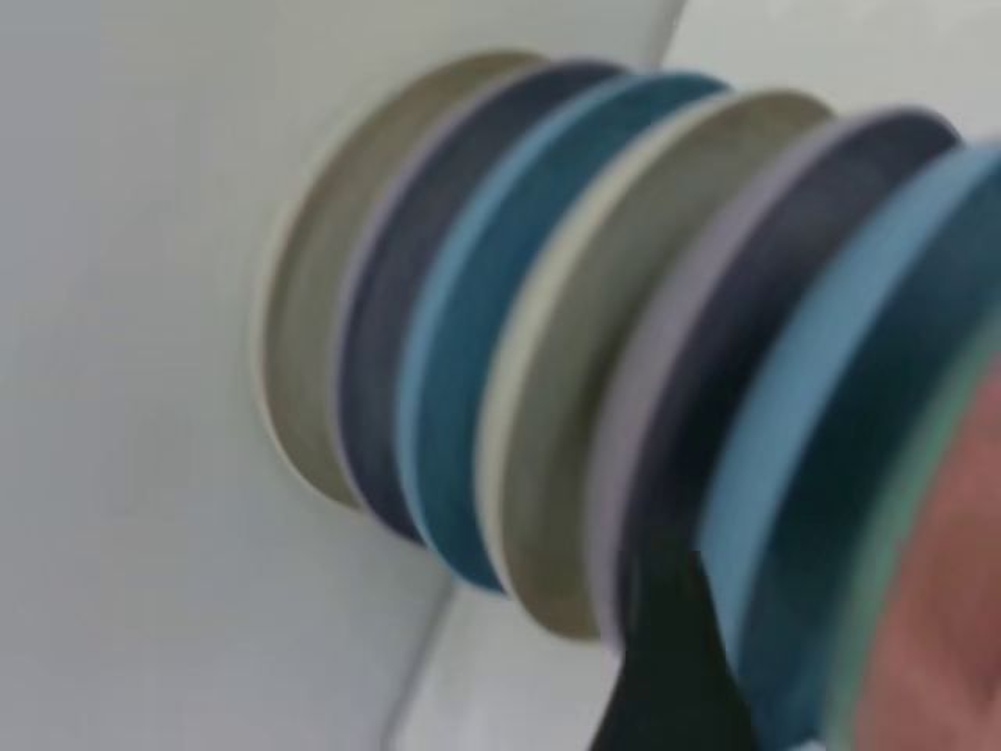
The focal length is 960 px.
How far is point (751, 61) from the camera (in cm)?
45.0
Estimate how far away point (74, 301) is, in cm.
28.3
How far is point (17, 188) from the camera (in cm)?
26.1
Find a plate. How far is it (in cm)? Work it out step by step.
Position in the image: (627, 230)
Edge pixels: (505, 581), (721, 96)
Apparent size = sqrt((721 - 505)^2 + (581 - 96)^2) = 531 px
Actual size: about 15.4 cm
Depth = focal length * actual size / apparent size = 960 * 15.4 / 531 = 27.8 cm
